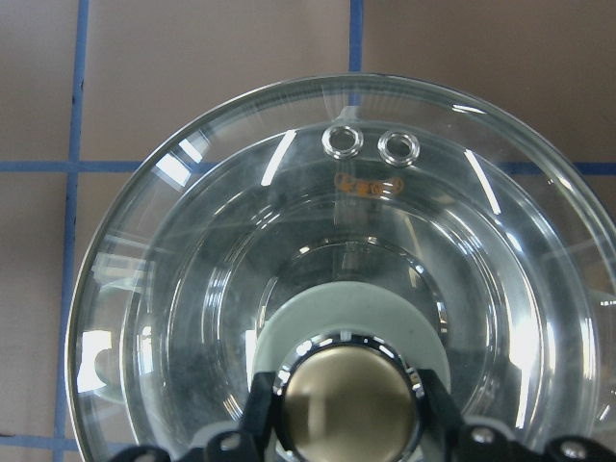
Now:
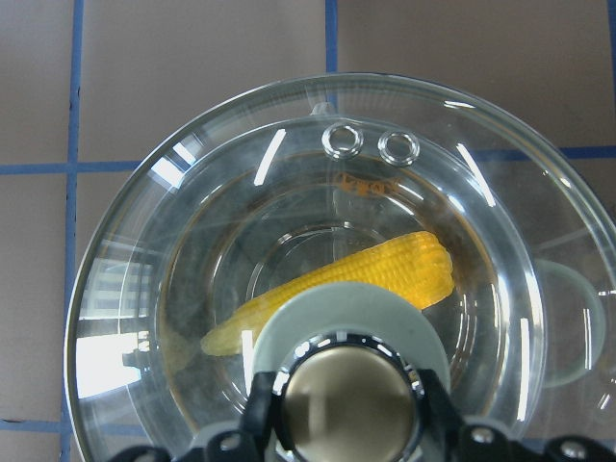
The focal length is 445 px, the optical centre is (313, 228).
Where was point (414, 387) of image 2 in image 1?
moved
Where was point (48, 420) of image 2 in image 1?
[40, 435]
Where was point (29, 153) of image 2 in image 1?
[27, 149]
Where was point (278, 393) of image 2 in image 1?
moved
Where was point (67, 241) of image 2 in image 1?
[66, 244]
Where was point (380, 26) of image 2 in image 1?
[408, 24]
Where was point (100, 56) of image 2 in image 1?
[106, 47]
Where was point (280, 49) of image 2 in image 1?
[300, 46]
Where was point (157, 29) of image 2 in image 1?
[168, 20]
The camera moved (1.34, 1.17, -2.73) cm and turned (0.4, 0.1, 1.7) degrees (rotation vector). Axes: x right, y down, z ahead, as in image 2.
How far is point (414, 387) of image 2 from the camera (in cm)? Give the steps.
Match in image 1: it moved, so can't triangulate
Depth by eye ~ 13.6 cm
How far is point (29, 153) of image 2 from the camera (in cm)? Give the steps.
Match in image 1: (27, 149)
Lens distortion: small
Without the rotation = (27, 149) rotated by (-0.4, -0.1, -1.7) degrees = (24, 161)
Disparity in y = 161 - 153 = 8 px, too small to triangulate
Depth by eye ~ 42.5 cm
